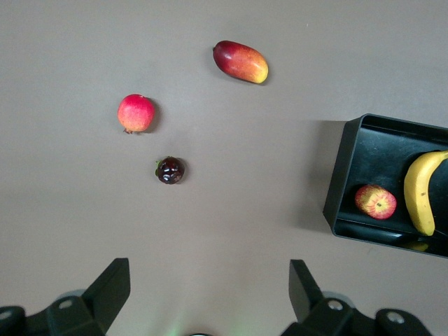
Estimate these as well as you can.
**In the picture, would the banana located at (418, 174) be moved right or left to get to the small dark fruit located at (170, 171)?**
Left

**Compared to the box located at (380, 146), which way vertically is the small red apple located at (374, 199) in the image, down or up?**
Down

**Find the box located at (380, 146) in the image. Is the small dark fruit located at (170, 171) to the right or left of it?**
Left

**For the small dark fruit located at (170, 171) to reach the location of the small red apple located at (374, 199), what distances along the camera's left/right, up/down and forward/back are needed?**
Right 42.2cm, down 5.8cm, back 3.9cm

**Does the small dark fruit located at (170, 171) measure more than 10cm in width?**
No

